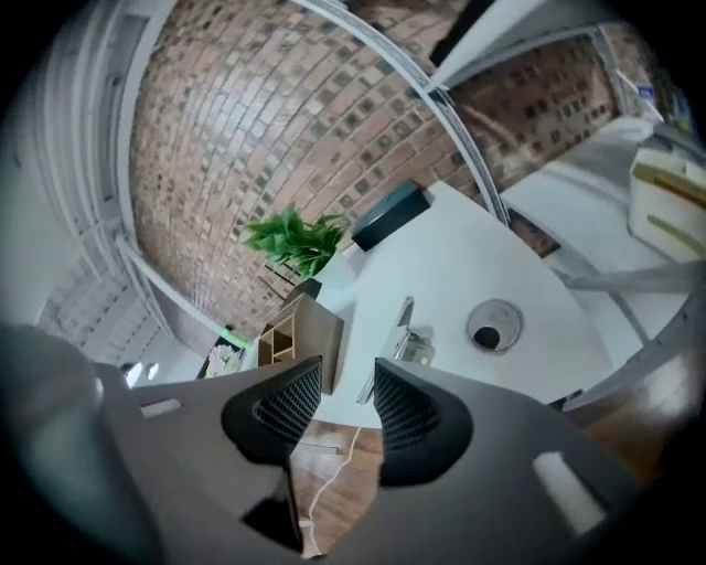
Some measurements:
which nearer the wooden container at (296, 331) or the point at (376, 150)	wooden container at (296, 331)
spatial distance the point at (393, 260) to the wooden container at (296, 331) (millimetres)	254
the point at (216, 285) depth (from camera) (millimetres)	1069
the point at (271, 224) range from camera (millimetres)	344
